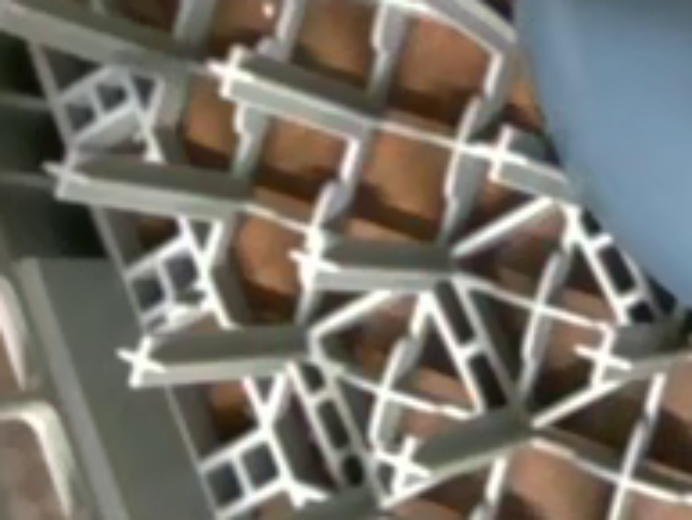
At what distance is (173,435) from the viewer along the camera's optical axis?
0.39 meters

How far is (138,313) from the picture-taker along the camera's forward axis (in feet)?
1.30

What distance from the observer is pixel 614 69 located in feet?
0.83

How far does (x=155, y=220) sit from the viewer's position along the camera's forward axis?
1.348 feet

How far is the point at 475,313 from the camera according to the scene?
34.7cm

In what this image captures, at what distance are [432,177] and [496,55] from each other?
44 millimetres

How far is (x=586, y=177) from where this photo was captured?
272 mm

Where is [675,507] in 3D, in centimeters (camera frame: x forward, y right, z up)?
(32.7, 9.3, -7.0)

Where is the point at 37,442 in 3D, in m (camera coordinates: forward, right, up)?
(0.342, -0.079, -0.047)

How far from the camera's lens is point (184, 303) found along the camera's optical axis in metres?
0.39

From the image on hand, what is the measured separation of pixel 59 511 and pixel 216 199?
0.321ft

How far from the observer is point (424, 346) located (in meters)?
0.36

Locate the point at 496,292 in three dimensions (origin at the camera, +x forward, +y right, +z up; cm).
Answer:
(34.3, 4.5, -0.9)

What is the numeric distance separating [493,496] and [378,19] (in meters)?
0.15

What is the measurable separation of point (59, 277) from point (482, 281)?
0.13 meters

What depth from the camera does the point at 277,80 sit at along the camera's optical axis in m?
0.33
